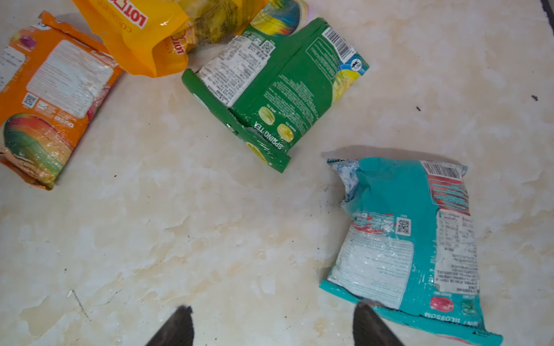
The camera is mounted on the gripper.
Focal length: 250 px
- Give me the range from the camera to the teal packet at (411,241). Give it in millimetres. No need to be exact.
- roughly 194 mm
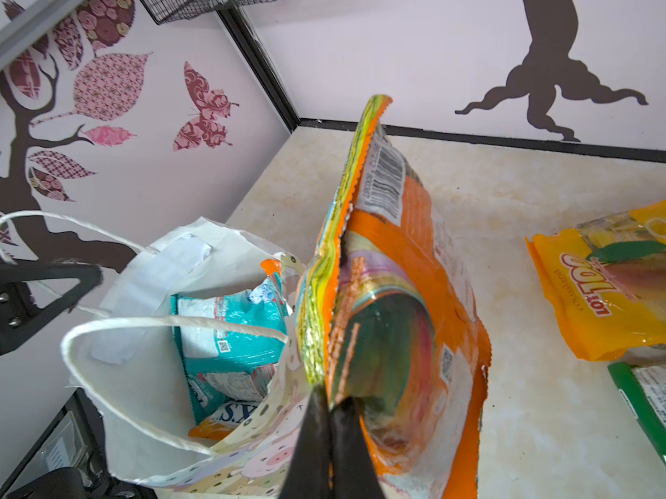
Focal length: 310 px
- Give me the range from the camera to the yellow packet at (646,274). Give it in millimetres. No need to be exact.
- roughly 305 mm
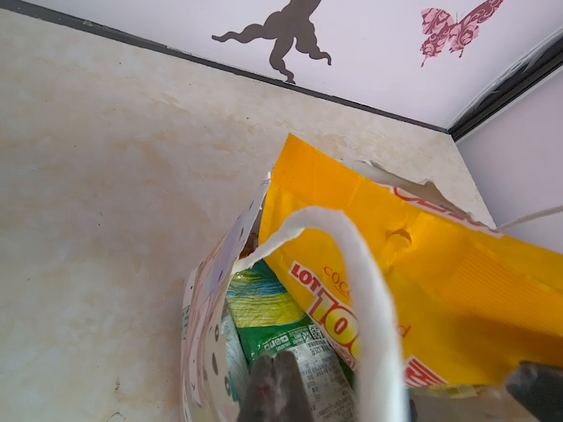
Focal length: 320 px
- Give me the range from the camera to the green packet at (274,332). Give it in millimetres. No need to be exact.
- roughly 204 mm
